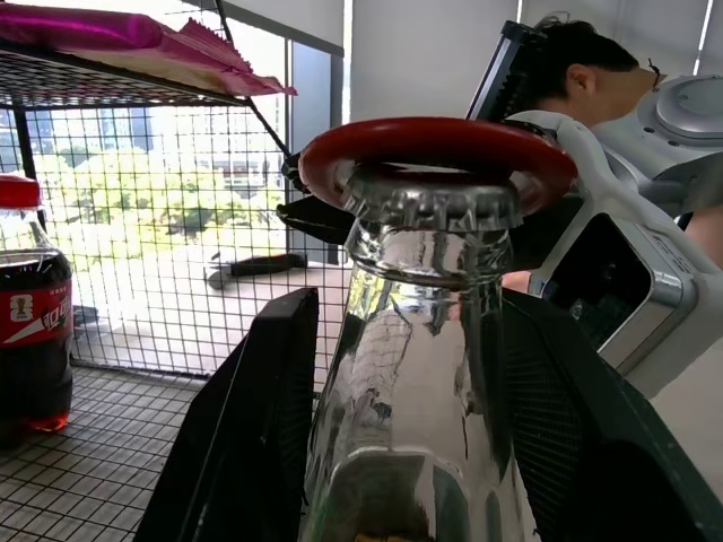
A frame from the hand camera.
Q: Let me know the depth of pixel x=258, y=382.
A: 7.0 centimetres
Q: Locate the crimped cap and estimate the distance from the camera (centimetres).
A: x=435, y=209, 7.2 centimetres
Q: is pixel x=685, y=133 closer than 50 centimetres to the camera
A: Yes
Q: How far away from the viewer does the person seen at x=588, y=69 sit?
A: 84.9 centimetres
